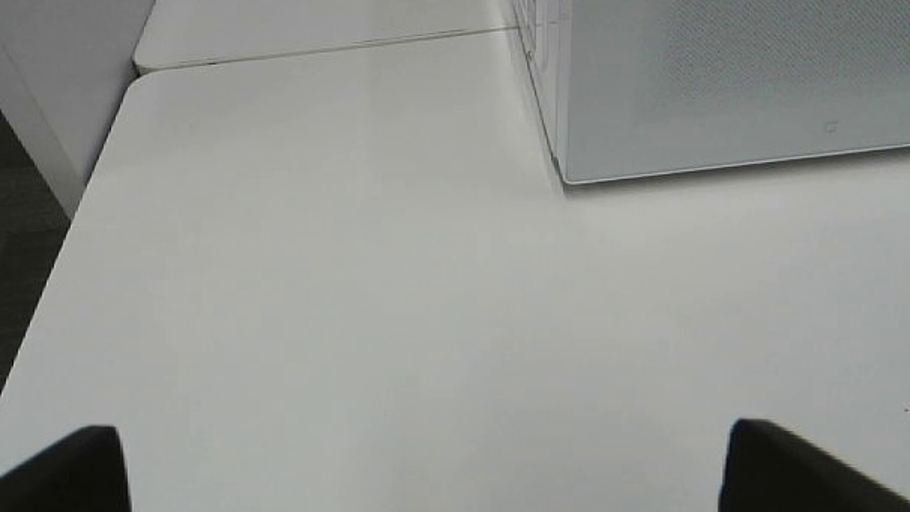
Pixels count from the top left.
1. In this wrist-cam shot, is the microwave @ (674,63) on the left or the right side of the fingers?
The microwave @ (674,63)? right.
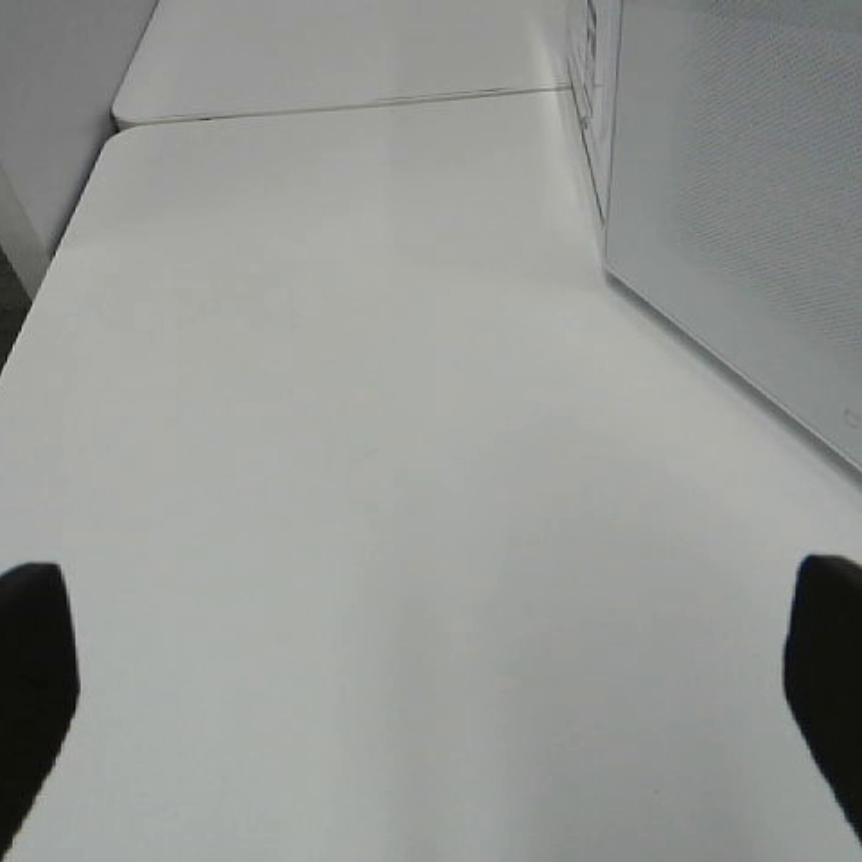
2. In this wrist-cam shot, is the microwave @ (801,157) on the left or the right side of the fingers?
The microwave @ (801,157)? right.
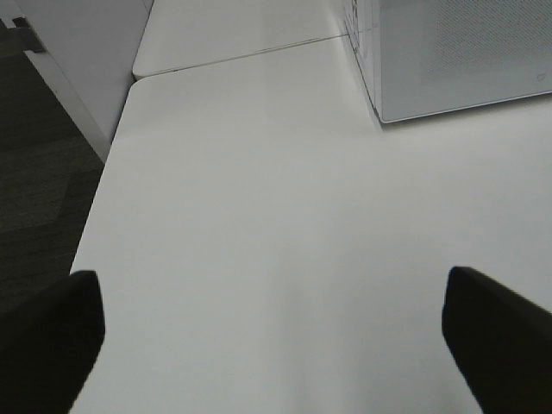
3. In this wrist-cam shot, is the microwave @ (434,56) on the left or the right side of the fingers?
The microwave @ (434,56)? right.
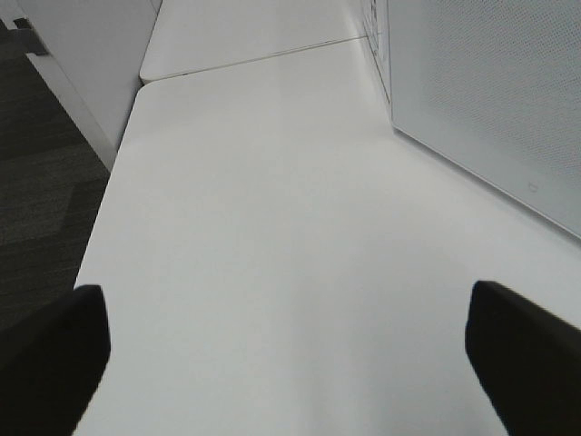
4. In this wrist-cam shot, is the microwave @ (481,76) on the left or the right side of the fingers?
The microwave @ (481,76)? right.
